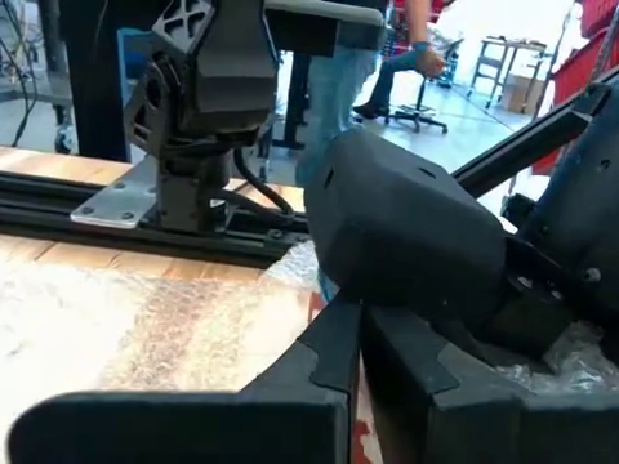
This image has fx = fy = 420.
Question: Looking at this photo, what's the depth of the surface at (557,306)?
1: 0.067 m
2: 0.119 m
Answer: 2

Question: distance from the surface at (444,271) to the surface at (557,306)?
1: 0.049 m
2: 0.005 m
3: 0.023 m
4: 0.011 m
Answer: 1

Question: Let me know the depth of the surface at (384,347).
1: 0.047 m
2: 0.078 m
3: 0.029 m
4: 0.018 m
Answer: 2

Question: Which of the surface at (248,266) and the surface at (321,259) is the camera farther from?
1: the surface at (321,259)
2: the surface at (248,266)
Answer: 2

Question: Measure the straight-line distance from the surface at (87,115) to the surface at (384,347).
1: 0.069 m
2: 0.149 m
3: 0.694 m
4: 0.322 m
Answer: 3

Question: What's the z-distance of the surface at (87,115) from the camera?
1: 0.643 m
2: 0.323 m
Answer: 1

